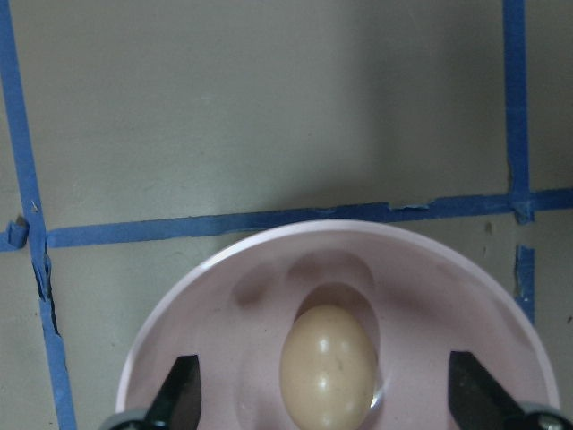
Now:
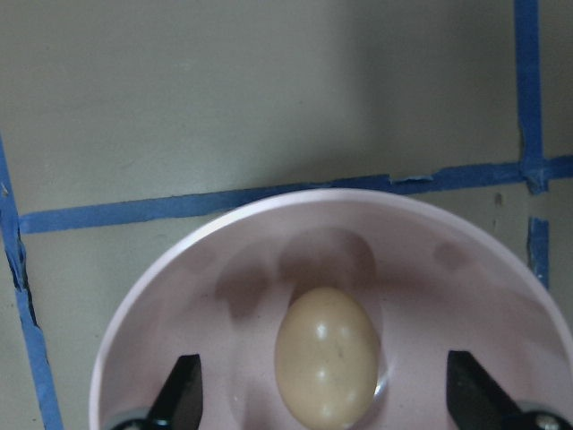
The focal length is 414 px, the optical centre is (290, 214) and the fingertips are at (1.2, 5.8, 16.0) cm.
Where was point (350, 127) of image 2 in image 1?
[354, 159]
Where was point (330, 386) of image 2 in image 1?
[330, 396]
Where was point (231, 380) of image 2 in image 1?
[238, 389]
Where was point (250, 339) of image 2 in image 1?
[257, 351]
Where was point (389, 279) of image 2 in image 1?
[387, 299]
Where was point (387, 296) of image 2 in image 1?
[384, 315]
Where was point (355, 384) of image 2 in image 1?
[354, 396]
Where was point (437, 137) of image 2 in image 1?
[433, 170]
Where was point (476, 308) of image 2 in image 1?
[466, 327]
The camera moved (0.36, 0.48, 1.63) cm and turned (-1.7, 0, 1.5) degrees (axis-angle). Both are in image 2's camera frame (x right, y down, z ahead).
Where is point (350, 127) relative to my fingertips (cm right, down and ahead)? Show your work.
Same point in image 1: (354, 159)
Lens distortion: small
Without the rotation = (354, 159) rotated by (1.7, 0, -1.5) degrees = (353, 145)
Disparity in y = 145 - 127 = 18 px
Pixels from centre = 145 - 214 = -69 px
Depth = (focal length × move down - pixels from centre × move ahead) / disparity = (414 × 0.48 - (-69) × 1.63) / 18 = (198.72 - (-112.47)) / 18 = 311.19 / 18 = 17.3 cm
Right of the camera = (x - centre x) × depth / focal length = (350 - 290) × 17.3 / 414 = 2.5 cm
Down from the camera = (y - centre y) × depth / focal length = (127 - 214) × 17.3 / 414 = -3.6 cm
From the fingertips = (right, down, depth) - fingertips = (2.5, -3.6, 17.3) - (1.2, 5.8, 16.0) = (1.3, -9.4, 1.3) cm
Would closing now pinch that exact spot? no
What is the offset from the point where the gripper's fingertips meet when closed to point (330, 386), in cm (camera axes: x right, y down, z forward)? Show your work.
Same point in image 1: (330, 396)
Lens distortion: small
Without the rotation = (330, 396) rotated by (1.7, 0, -1.5) degrees = (334, 380)
Disparity in y = 380 - 386 = -6 px, too small to triangulate
Estimated depth ≈ 15.7 cm
Right of the camera = (x - centre x) × depth / focal length = (330 - 290) × 15.7 / 414 = 1.5 cm
Down from the camera = (y - centre y) × depth / focal length = (386 - 214) × 15.7 / 414 = 6.5 cm
From the fingertips = (right, down, depth) - fingertips = (1.5, 6.5, 15.7) - (1.2, 5.8, 16.0) = (0.3, 0.7, -0.3) cm
Would closing now pinch that exact spot? yes
